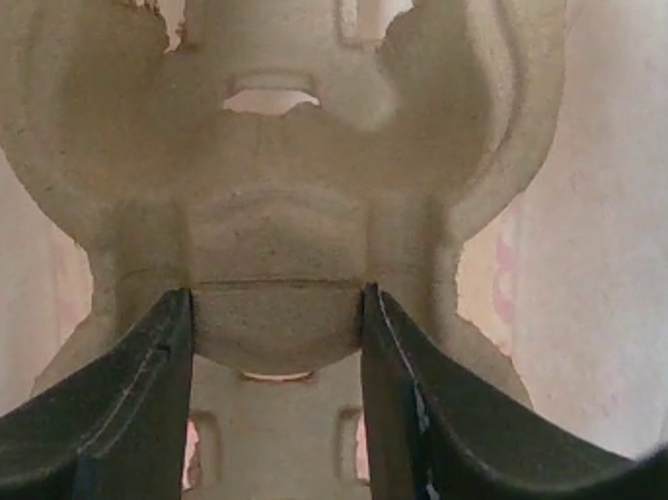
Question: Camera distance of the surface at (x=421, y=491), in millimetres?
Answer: 81 millimetres

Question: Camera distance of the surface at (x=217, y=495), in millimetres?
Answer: 168 millimetres

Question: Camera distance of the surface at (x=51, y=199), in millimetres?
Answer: 140 millimetres

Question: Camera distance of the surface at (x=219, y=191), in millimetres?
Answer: 145 millimetres

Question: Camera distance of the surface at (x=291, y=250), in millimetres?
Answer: 147 millimetres

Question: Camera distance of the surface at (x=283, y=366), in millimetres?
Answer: 152 millimetres

